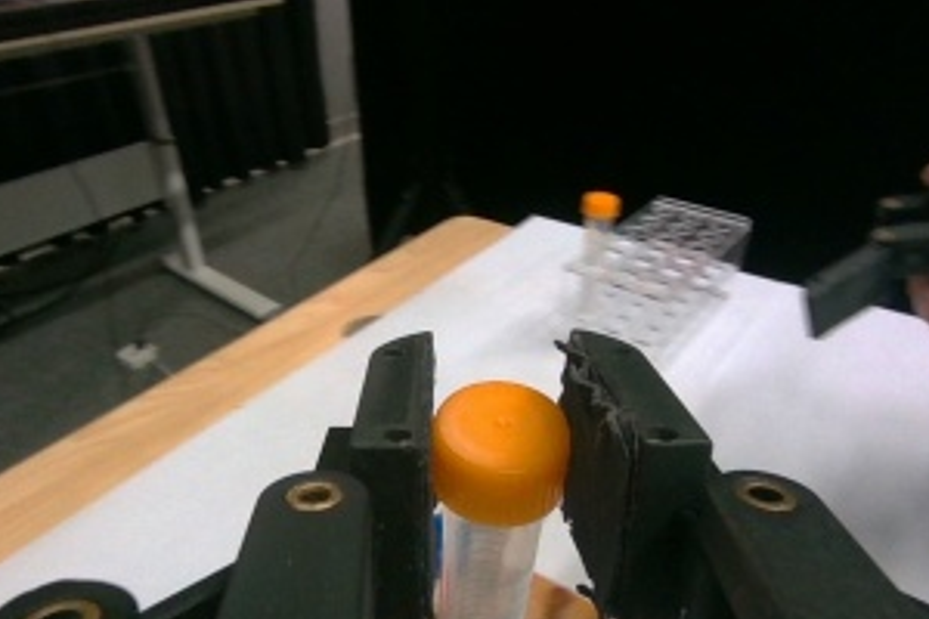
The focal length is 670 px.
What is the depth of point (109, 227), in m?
2.187
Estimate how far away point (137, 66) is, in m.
1.574
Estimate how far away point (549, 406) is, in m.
0.094
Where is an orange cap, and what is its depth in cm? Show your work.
Position in the image: (497, 425)
Endpoints: (501, 382), (501, 524)
Size in pixels = 524 - 382 = 142 px
Actual size: about 2.0 cm
Distance from the camera = focal length * actual size / size in pixels = 670 * 2.0 / 142 = 9.4 cm
